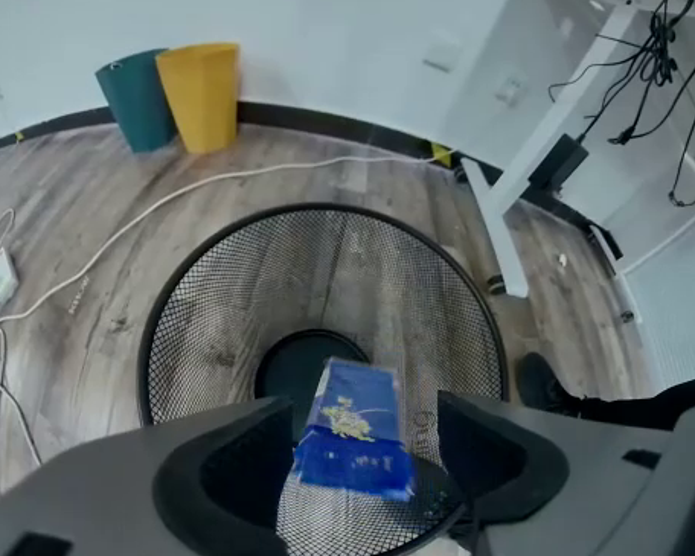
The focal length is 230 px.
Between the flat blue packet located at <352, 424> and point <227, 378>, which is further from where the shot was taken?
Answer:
point <227, 378>
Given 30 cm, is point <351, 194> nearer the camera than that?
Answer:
no
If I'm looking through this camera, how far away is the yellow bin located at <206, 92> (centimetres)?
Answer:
approx. 48.4 cm
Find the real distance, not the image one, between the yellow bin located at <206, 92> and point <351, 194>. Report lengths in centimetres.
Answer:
approx. 50.4 cm
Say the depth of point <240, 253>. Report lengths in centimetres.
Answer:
approx. 48.2 cm
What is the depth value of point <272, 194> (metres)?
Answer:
approx. 0.591 m
